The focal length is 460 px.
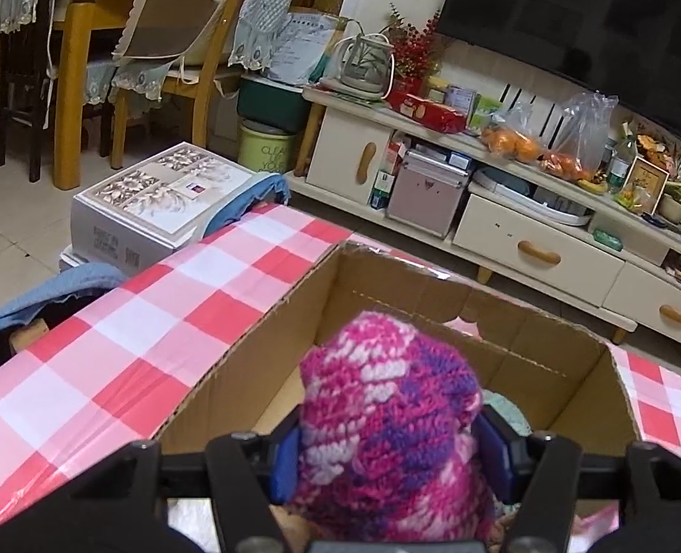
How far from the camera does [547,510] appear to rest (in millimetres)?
63

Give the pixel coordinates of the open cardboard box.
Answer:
(276, 330)

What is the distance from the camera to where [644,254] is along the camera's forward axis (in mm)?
1231

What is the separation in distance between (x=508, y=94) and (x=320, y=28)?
72.9cm

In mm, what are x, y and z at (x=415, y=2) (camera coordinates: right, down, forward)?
(238, -990, 1433)

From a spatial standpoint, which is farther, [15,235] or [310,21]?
[310,21]

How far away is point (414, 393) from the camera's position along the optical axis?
0.113 metres

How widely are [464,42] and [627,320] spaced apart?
1102 millimetres

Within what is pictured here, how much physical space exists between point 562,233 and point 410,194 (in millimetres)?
481

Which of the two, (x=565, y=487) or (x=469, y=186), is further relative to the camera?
(x=469, y=186)

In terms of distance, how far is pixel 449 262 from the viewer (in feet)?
4.926

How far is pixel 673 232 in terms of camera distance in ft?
3.868

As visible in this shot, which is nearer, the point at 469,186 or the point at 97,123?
the point at 469,186

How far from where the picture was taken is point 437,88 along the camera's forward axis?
143.1cm

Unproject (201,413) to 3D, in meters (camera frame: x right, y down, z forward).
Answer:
(-0.062, 0.059, 0.190)

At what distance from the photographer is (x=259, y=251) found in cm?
48.1

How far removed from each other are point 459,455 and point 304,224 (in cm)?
46.9

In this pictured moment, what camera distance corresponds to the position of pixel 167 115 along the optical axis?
1.920 metres
